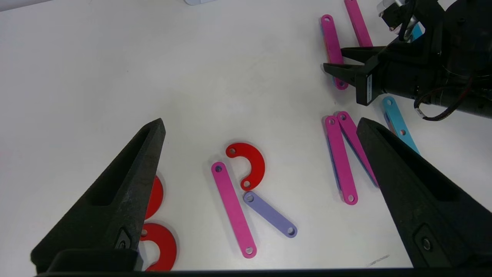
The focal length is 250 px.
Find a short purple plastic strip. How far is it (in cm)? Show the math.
Position in the image: (253, 201)
Opposite edges: (244, 193), (295, 235)
Apparent span = √((295 − 244)² + (235 − 193)²) = 66 px
Real span ≈ 9.0 cm
Distance = focal length × real span / apparent span = 250 × 9.0 / 66 = 34.1 cm
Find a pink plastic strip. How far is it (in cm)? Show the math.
Position in the image: (219, 170)
Opposite edges: (216, 162), (251, 257)
Apparent span = √((251 − 216)² + (257 − 162)²) = 101 px
Real span ≈ 13.2 cm
Distance = focal length × real span / apparent span = 250 × 13.2 / 101 = 32.7 cm
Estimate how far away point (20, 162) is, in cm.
32.7
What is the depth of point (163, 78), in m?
0.367
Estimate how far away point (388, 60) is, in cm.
29.8
